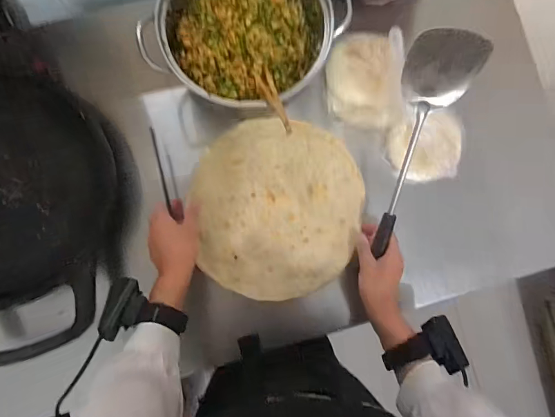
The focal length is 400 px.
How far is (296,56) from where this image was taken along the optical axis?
24.70 inches

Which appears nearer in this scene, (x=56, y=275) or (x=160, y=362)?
(x=160, y=362)

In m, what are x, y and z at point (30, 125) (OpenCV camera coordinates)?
(-0.368, -0.124, 0.603)

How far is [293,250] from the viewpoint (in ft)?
2.046

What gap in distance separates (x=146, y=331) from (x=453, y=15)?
2.605 ft

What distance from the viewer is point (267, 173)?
62.7 cm

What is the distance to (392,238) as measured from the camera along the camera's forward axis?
1.869 ft

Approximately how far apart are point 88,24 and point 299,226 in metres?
0.525

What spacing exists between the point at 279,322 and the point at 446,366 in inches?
14.04

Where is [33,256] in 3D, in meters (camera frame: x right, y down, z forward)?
(-0.359, 0.071, 0.595)

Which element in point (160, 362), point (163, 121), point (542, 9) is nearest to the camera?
point (160, 362)

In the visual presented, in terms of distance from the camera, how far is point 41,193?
0.610 m

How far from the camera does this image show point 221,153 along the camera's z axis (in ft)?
2.031

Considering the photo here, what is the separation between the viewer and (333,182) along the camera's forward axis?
632mm

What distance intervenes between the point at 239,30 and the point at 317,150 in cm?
21.2

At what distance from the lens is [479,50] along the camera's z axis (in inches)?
17.73

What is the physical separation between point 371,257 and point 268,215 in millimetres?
167

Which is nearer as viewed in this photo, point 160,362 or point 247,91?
point 160,362

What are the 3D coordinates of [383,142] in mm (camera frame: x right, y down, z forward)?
(165, -103, 630)

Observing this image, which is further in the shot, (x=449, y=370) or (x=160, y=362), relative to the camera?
(x=449, y=370)

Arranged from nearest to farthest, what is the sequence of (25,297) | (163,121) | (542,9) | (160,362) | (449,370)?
(160,362)
(449,370)
(25,297)
(163,121)
(542,9)

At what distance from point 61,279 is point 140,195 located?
0.583 ft

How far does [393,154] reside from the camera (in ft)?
2.066
